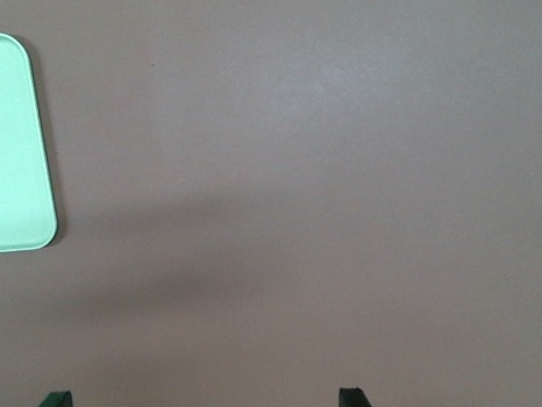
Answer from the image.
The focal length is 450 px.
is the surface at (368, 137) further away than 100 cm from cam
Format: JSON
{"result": false}
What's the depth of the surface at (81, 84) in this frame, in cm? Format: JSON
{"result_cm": 54.3}
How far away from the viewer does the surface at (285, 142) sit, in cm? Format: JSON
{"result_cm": 56.3}
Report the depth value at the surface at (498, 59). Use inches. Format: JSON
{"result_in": 22.0}
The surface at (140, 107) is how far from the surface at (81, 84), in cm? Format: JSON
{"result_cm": 7.6}
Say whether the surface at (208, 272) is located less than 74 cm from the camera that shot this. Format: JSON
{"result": true}
